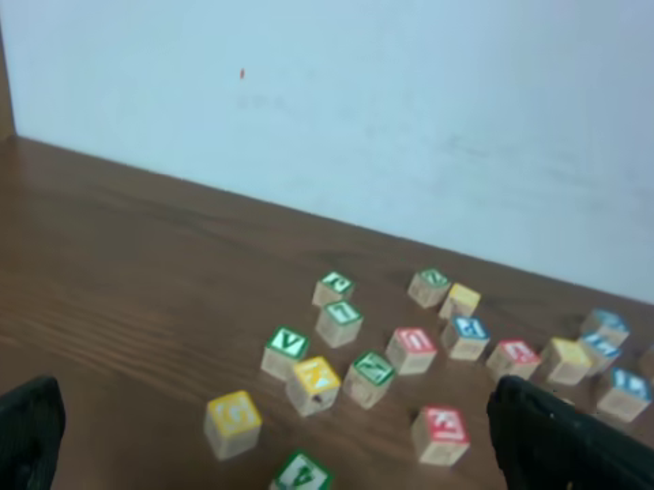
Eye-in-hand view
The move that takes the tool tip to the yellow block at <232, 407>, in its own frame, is 3 cm to the left, 17 cm down and 16 cm forward.
